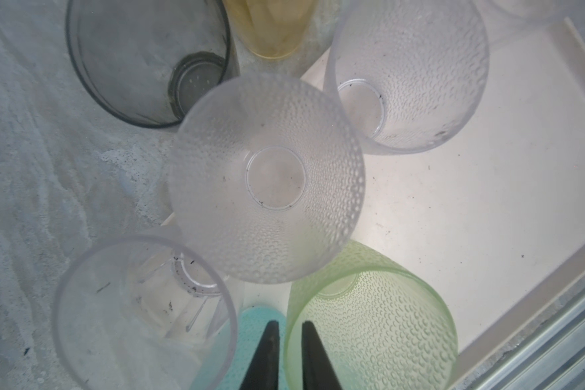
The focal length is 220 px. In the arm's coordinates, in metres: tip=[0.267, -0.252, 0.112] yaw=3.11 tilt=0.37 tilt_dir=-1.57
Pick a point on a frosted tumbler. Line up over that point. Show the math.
Frosted tumbler: at (407, 364)
Where the gripper would land: (291, 328)
Offset right in the image ≈ 0.059 m
Offset up in the image ≈ -0.026 m
Image right, in the arm's axes = (cos(yaw), sin(yaw)) = (cos(3.11), sin(3.11)) = (-1.000, 0.032)
Image up, in the arm's axes = (-sin(yaw), cos(yaw)) = (-0.032, -1.000)
Move = offset right × image right + offset up × image up = 0.059 × (-1.000, 0.032) + (-0.026) × (-0.032, -1.000) = (-0.058, 0.028) m
Target = tip + move = (0.267, -0.252) + (-0.058, 0.028) = (0.209, -0.224) m
Distance to move = √((-0.058)² + 0.028²) = 0.064 m
Already lined up (within 0.02 m)? 0.064 ≥ 0.02, so no
